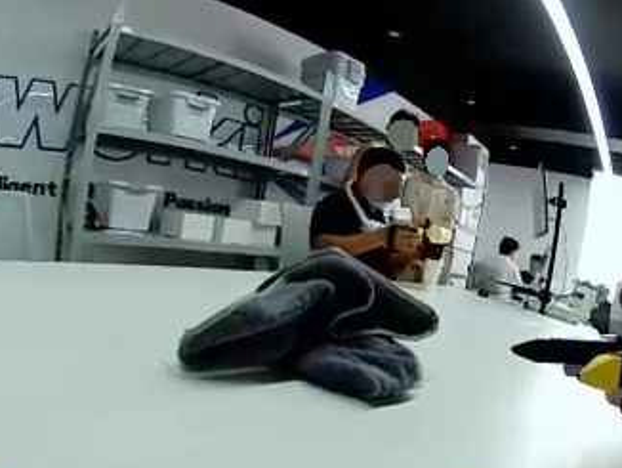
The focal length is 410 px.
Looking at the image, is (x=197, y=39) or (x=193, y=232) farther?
(x=197, y=39)

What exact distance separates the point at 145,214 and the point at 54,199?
703mm

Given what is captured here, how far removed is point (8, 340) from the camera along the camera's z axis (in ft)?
1.121

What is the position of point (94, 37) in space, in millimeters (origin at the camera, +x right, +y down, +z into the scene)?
(-1459, -1501, 2363)

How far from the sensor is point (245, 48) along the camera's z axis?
3.312 meters

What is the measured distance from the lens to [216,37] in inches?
121.73

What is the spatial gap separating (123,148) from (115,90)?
0.740 m

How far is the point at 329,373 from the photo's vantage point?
412 mm

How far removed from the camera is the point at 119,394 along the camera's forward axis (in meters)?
0.301

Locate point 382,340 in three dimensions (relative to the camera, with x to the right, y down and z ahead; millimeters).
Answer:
(89, 126, 472)

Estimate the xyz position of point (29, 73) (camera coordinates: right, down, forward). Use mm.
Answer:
(-1787, -1183, 2069)

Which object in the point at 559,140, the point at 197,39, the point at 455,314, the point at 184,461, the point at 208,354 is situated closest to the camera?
the point at 184,461

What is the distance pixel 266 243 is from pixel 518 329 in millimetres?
1999

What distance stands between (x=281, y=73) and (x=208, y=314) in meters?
3.464

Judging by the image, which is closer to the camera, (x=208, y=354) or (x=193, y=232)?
(x=208, y=354)

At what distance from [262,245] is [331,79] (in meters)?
1.581

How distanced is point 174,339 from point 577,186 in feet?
23.094

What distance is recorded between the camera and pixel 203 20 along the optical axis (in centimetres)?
297.8

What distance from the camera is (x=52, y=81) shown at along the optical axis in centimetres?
220.9

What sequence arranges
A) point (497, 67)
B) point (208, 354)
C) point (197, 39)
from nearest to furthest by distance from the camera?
point (208, 354), point (197, 39), point (497, 67)

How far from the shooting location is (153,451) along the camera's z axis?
0.233 m

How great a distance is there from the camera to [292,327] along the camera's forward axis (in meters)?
0.420

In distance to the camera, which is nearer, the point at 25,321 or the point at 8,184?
the point at 25,321
